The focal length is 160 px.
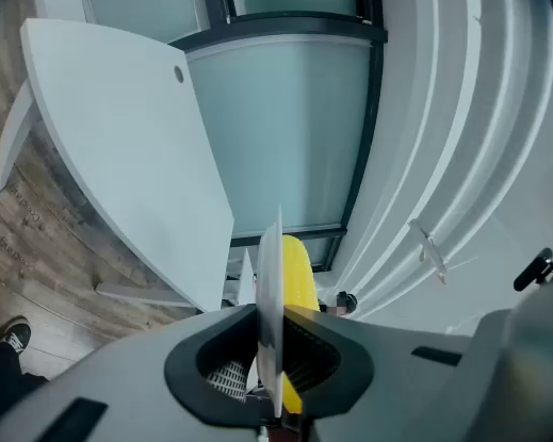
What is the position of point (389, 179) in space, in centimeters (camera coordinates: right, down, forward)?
(70.2, -26.3, 88.6)

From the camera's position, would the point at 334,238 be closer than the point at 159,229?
No

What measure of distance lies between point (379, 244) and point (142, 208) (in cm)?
161.7

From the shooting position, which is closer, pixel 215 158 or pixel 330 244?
pixel 215 158

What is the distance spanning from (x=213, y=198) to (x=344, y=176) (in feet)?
3.40

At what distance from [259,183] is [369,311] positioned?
1.78 meters

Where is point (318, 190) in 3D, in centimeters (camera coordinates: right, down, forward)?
(34.7, -25.9, 132.1)

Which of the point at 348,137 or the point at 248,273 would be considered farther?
the point at 248,273

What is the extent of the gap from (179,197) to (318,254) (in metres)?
1.84

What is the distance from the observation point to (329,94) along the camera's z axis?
81.2 cm

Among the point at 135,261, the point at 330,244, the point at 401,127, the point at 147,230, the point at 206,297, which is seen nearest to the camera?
the point at 147,230

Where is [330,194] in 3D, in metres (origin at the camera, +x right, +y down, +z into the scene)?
(0.472, -0.233, 1.364)

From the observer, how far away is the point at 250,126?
0.92 meters

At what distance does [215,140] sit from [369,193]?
114.3cm

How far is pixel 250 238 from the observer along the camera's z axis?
1613 millimetres

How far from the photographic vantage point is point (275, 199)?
1349 millimetres

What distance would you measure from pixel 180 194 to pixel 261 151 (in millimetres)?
739

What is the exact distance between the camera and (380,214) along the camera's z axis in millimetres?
1104

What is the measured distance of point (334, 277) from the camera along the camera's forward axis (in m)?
2.08

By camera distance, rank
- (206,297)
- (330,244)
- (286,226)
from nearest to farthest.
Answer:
(206,297)
(286,226)
(330,244)

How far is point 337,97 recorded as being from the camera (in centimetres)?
82.6

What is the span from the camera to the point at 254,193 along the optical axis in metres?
1.28

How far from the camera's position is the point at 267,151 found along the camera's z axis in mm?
1053
